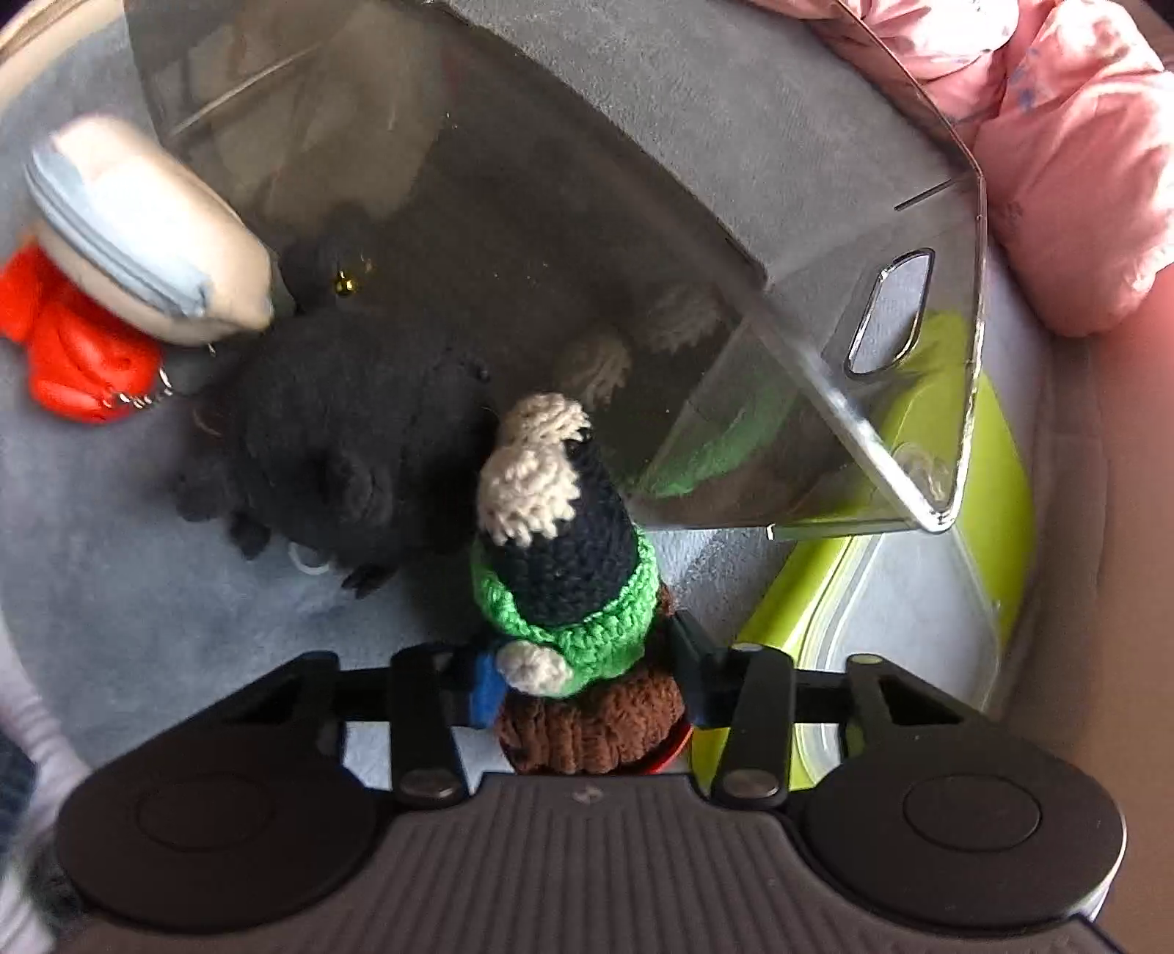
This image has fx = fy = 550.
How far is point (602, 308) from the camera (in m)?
0.21
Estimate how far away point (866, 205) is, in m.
0.32
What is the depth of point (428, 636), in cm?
16.8
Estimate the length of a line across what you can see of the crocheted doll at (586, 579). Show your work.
Physical size ~ 4.1 cm
Edges: (476, 599), (656, 568)
Size in pixels = sqrt((656 - 476)**2 + (599 - 568)**2) = 183 px
